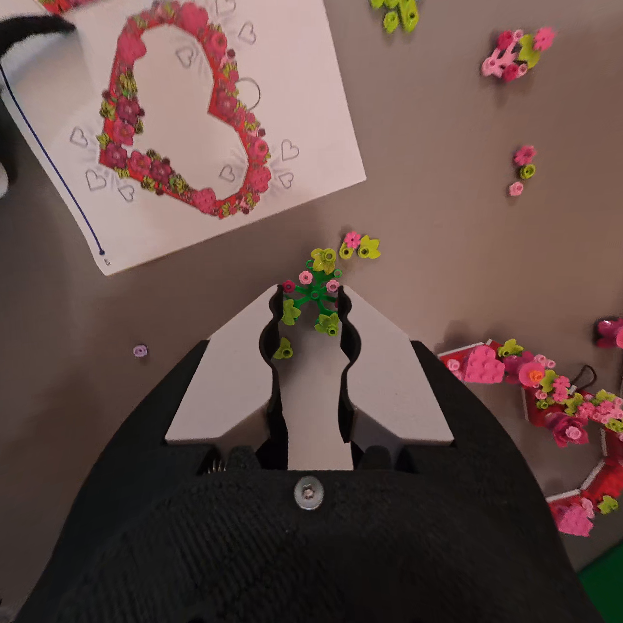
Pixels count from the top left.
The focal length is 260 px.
pixel x=601, y=415 vs pixel x=544, y=82 nearer:
Pixel x=544, y=82.
pixel x=198, y=325 distance from pixel x=142, y=304:
3.6 centimetres.
pixel x=449, y=398 depth (from camera):
7.3 centimetres.
distance from camera to pixel x=34, y=384:
17.3 centimetres.
distant one of pixel x=319, y=113, pixel x=198, y=325:
Pixel x=198, y=325.
lens-to-pixel x=142, y=304 distance:
16.6 centimetres.
direct distance pixel x=544, y=82–pixel x=34, y=384:
36.5 centimetres.
